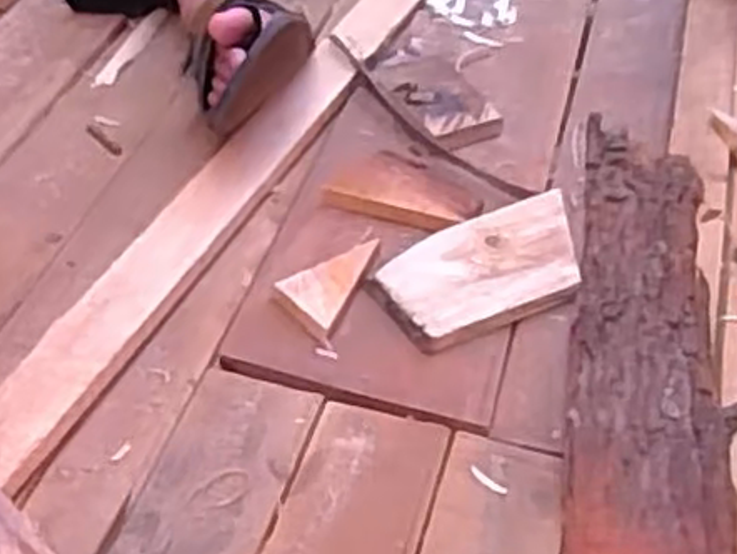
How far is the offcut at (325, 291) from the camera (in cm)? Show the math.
Edges: (374, 239), (313, 337)
Actual span ≈ 8.6 cm
Span in the image = √((374 − 313)² + (337 − 239)²) = 115 px
Focal length ≈ 1090 px
Distance = focal length × actual span ÷ span in the image = 1090 × 8.6 ÷ 115 = 81.5 cm
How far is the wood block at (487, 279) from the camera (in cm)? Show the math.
Edges: (390, 310), (573, 240)
Actual span ≈ 14.8 cm
Span in the image = √((573 − 390)² + (310 − 240)²) = 196 px
Distance = focal length × actual span ÷ span in the image = 1090 × 14.8 ÷ 196 = 82.3 cm
